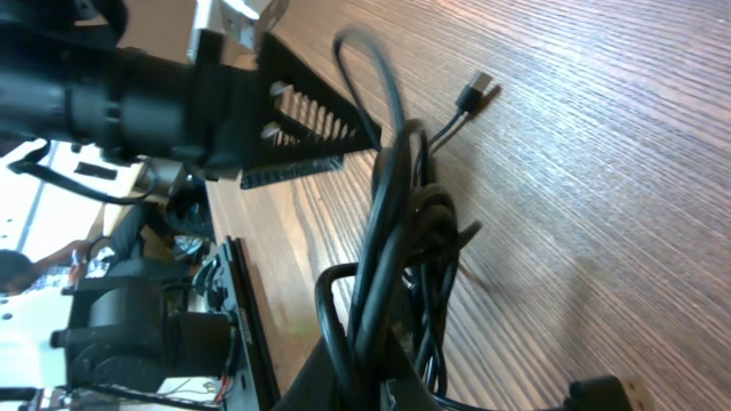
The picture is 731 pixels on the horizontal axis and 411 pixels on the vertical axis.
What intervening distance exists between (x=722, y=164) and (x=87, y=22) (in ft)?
1.010

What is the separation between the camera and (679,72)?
0.183 meters

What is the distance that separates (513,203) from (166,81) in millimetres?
204

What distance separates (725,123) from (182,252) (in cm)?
258.7

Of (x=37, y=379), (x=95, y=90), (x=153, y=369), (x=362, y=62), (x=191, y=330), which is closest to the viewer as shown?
(x=95, y=90)

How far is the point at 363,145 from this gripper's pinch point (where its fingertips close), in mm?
126

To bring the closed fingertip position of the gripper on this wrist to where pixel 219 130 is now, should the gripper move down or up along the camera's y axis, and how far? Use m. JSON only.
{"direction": "up", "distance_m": 0.070}

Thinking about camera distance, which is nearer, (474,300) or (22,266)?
(474,300)

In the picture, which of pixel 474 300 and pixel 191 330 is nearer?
pixel 474 300

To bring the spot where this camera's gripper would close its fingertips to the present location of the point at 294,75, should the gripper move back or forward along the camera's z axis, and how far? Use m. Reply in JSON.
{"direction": "forward", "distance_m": 0.086}

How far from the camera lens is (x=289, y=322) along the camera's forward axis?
366 mm

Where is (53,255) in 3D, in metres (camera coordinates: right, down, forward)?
(-1.800, 0.295, 2.137)

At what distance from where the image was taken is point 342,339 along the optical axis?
7.7cm

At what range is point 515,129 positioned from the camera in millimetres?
241

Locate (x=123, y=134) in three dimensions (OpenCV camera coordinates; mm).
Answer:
(-118, -35, 183)

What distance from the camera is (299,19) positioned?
54.5 cm

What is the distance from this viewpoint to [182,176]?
7.134 feet

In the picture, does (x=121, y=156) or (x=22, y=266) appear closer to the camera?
(x=121, y=156)

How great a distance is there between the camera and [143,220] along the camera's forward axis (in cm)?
221.6

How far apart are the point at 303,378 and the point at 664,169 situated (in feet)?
0.652

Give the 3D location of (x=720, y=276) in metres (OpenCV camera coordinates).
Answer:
(0.150, 0.030, 0.154)

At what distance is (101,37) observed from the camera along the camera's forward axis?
0.604 ft

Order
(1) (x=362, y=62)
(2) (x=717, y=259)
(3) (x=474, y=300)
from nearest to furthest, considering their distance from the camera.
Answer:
(2) (x=717, y=259)
(3) (x=474, y=300)
(1) (x=362, y=62)

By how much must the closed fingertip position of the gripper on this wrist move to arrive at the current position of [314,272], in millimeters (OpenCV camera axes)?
(-45, 30, 263)

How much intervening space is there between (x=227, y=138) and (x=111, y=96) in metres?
0.061

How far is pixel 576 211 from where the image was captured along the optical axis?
201 mm

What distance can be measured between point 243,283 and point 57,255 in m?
2.369
